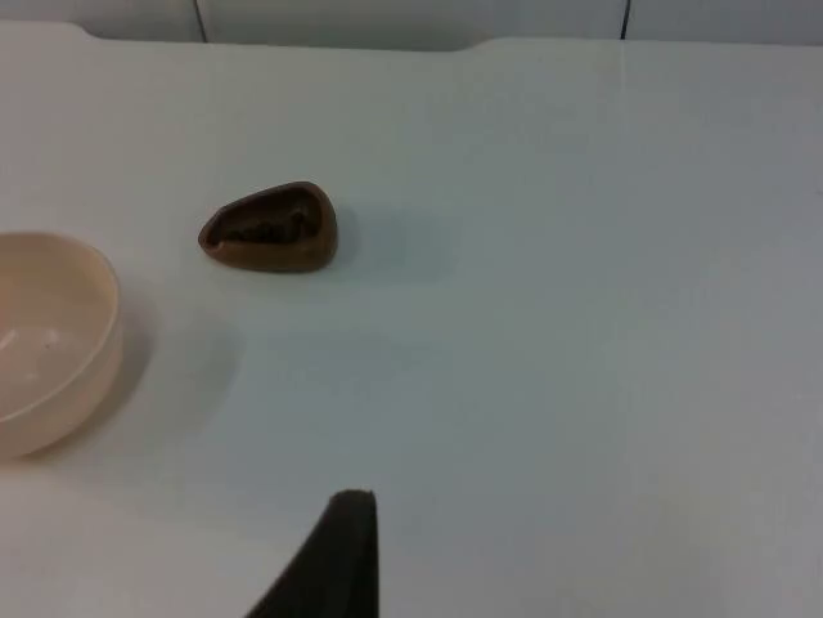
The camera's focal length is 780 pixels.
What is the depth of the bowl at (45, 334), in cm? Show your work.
Physical span ≈ 12.3 cm
Edge pixels: (62, 236), (62, 438)
Span in pixels = 438 − 236 = 202 px
Distance from the camera = focal length × physical span ÷ span in pixels = 780 × 12.3 ÷ 202 = 47.5 cm
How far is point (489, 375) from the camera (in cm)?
47.6
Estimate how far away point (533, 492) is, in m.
0.42
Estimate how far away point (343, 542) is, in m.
0.10
